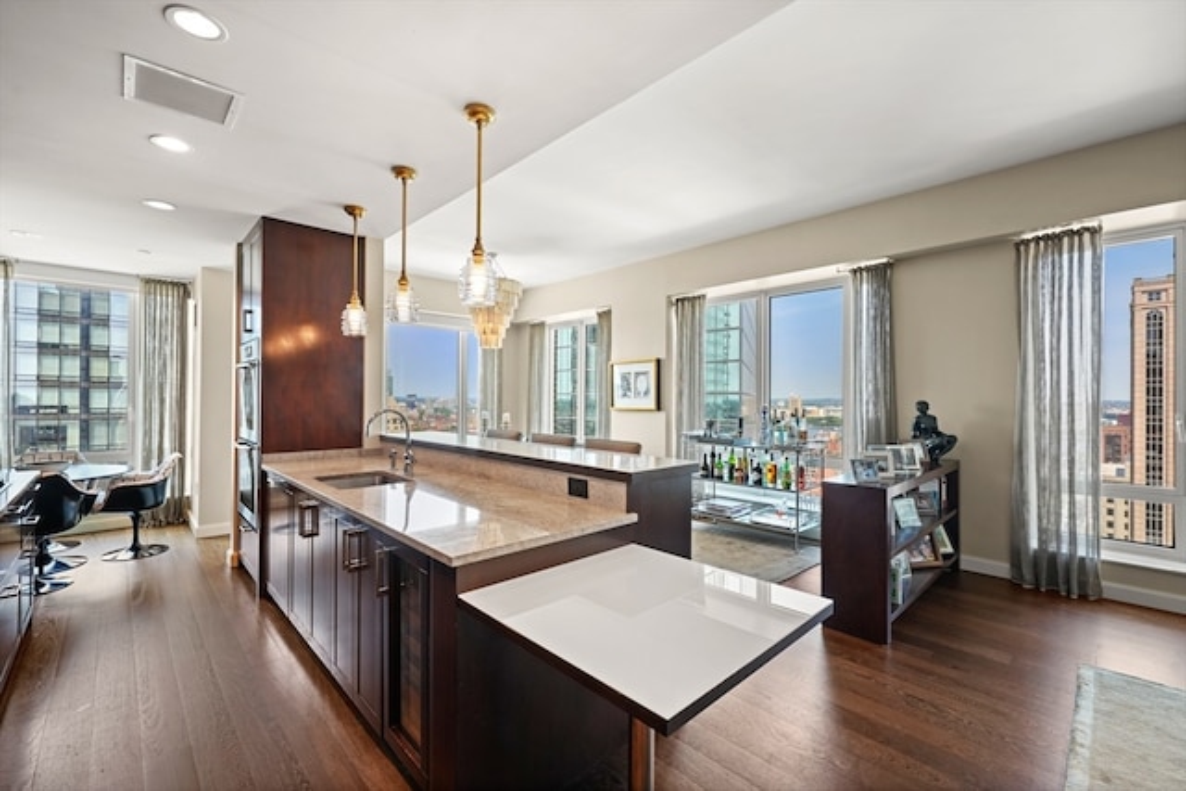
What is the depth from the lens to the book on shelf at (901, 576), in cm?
305.5
